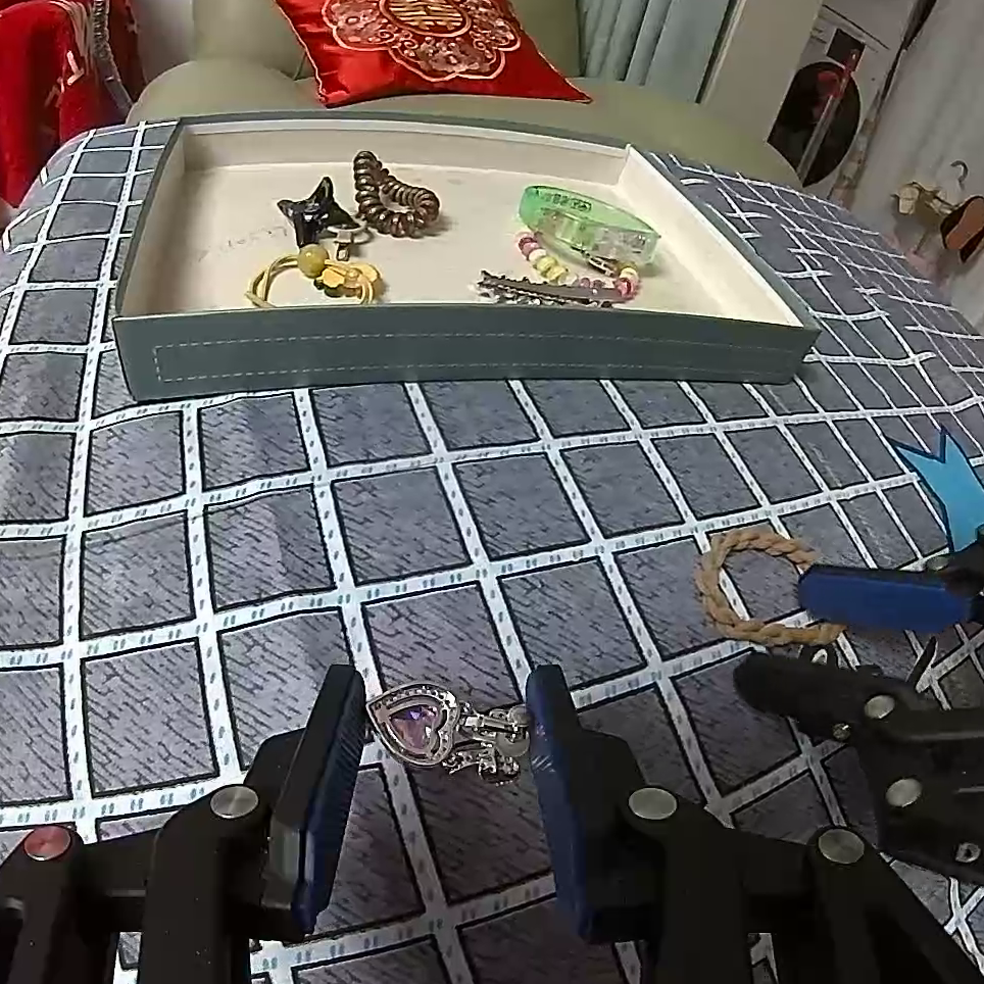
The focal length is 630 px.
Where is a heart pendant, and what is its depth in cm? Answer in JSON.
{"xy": [440, 734], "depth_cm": 14.6}
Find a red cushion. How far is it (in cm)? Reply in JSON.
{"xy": [430, 35], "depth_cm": 72.3}
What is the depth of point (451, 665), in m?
0.161
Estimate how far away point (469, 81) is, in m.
0.738
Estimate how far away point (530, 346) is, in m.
0.219
